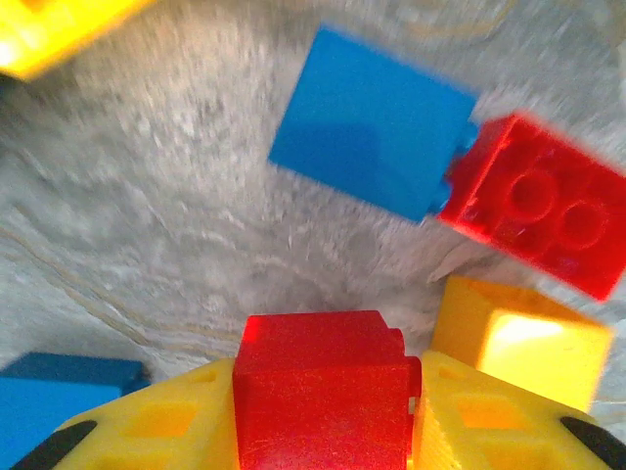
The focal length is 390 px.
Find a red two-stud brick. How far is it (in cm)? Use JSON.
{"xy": [538, 219], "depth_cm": 10.0}
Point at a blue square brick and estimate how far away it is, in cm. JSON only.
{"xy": [373, 123], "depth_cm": 8.5}
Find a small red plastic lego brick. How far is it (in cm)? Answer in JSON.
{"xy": [324, 392], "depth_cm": 8.2}
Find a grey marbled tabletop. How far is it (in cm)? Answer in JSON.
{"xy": [146, 215], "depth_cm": 11.8}
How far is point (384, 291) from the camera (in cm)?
12.4
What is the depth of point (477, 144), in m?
0.100
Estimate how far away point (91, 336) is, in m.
0.124
